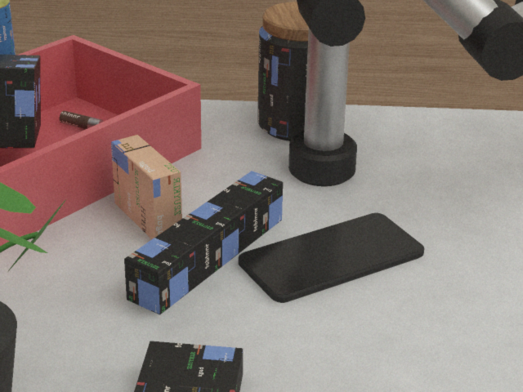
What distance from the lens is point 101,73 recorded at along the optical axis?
116.5cm

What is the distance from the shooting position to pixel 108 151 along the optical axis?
1005mm

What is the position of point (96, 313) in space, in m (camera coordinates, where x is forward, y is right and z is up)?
(0.862, -0.136, -0.097)

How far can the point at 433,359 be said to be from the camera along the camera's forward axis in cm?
81.7

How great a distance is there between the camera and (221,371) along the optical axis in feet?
2.492

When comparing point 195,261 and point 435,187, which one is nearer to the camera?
point 195,261

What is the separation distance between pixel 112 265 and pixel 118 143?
0.405ft

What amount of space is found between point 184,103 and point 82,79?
0.600 feet

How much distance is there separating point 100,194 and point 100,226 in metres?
0.051

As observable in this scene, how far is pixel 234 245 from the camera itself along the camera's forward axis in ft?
3.049

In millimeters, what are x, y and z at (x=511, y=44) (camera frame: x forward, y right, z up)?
(861, 207, 125)

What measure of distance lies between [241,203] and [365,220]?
4.93 inches

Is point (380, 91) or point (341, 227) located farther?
point (380, 91)

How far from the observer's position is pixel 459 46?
3078 millimetres

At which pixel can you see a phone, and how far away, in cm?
(329, 256), 92.5 cm

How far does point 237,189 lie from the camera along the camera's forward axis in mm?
955

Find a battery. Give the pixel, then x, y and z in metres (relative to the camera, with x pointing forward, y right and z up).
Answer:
(78, 120), at (1.136, -0.199, 0.082)

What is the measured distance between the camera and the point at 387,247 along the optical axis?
0.939m
